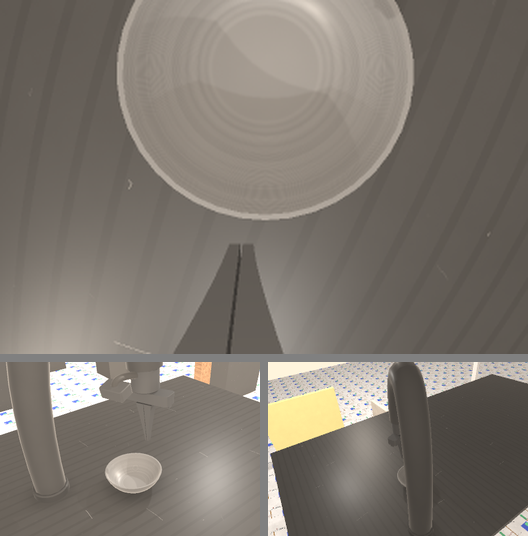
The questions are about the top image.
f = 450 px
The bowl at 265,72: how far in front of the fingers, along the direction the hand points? 9.8cm.
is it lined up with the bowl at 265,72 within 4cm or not No.
